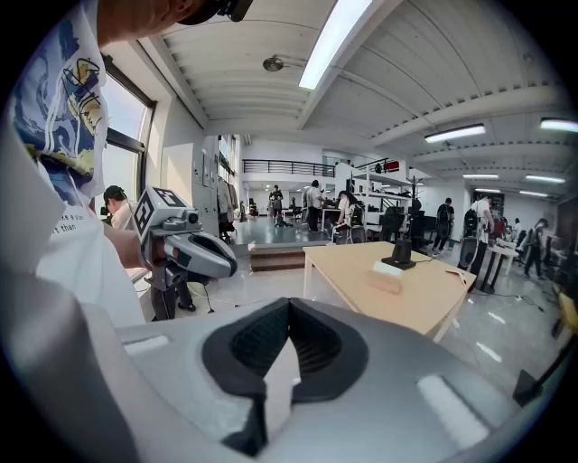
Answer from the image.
Question: Compute the depth of pixel (210, 143) in camera coordinates.
Answer: 252.5 cm.

Question: Compute the depth of the tissue box located at (387, 276) in camera coordinates.
Answer: 51.8 cm.

Question: Compute the depth of pixel (415, 262) in camera coordinates.
Answer: 73.0 cm.

Question: Compute the depth of pixel (318, 151) in camera coordinates.
Answer: 528.0 cm.

